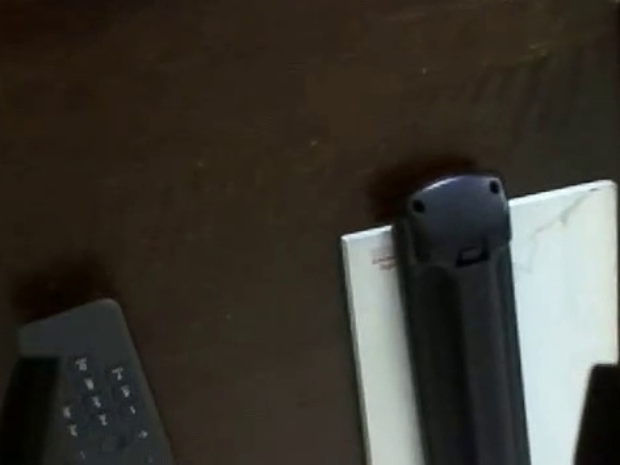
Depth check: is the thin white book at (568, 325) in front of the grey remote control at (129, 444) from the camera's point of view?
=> no
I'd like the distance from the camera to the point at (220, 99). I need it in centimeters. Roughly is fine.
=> approx. 40 cm
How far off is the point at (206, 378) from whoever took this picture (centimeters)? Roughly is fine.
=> approx. 44 cm
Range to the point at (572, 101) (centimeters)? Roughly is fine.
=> approx. 44 cm
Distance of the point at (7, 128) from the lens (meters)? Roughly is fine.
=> approx. 0.38 m
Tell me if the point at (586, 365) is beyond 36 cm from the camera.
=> yes
